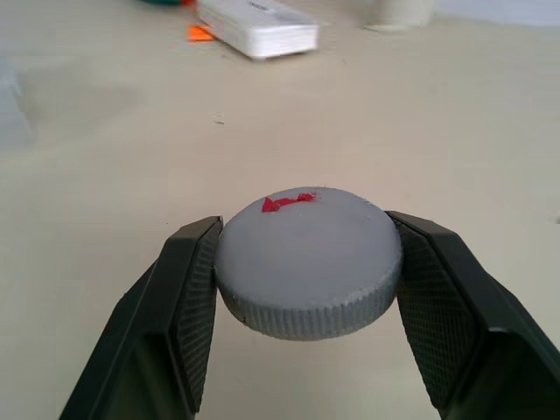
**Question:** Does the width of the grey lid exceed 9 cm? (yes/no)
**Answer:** no

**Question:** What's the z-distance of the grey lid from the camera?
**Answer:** 7.9 cm

